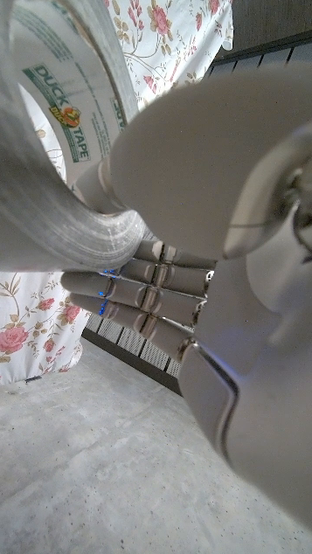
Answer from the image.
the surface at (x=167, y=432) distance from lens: 83 cm
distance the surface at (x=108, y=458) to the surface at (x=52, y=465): 16 cm
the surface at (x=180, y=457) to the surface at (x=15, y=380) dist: 61 cm
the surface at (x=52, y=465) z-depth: 55 cm
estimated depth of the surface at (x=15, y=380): 61 cm
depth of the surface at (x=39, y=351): 63 cm
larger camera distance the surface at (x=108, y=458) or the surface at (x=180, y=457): the surface at (x=180, y=457)
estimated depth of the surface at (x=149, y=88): 58 cm
